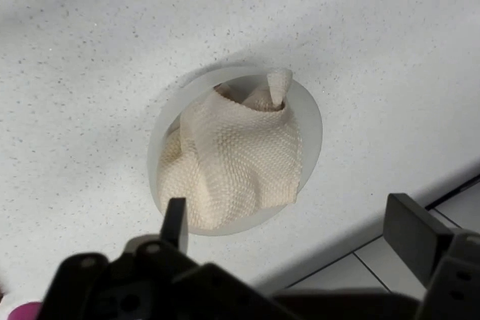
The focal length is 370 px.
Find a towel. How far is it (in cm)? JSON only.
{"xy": [230, 155], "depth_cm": 34.2}
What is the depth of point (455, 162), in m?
0.690
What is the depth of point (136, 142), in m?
0.418
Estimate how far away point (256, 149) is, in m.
0.348
